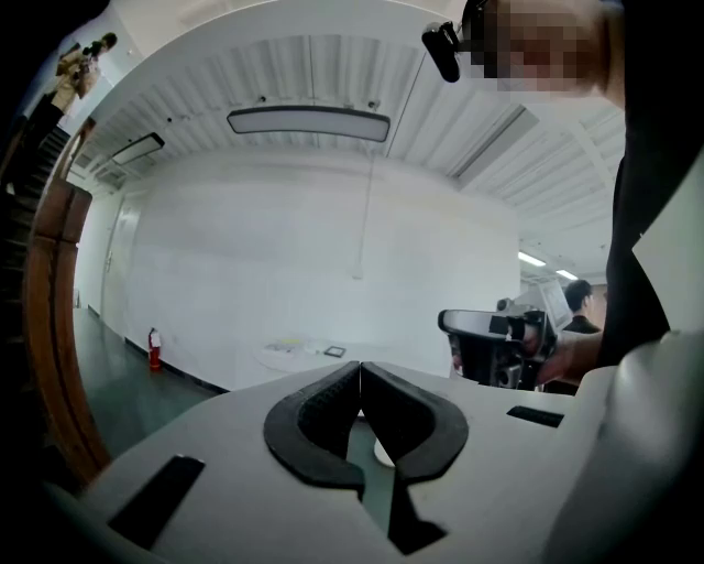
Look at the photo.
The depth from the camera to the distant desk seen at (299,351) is 91.9 cm.
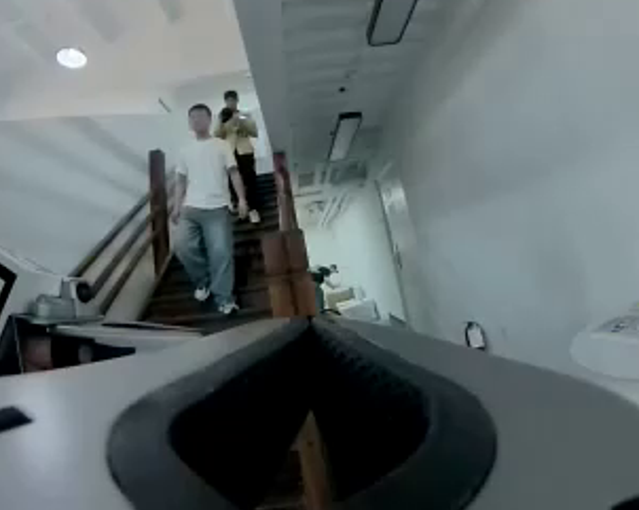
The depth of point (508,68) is 128.9 cm.
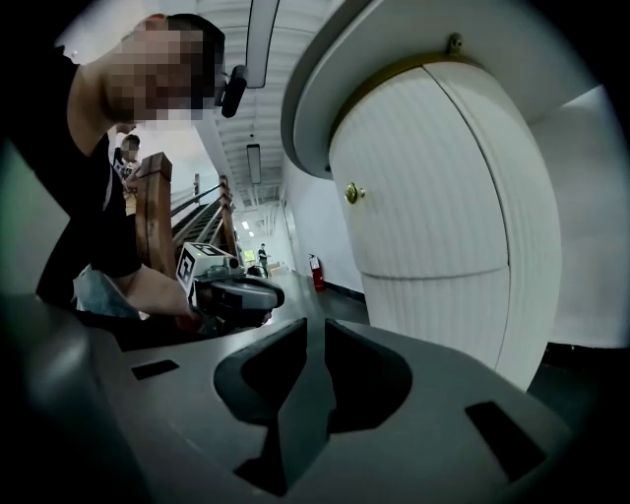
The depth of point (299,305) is 151.2 cm.
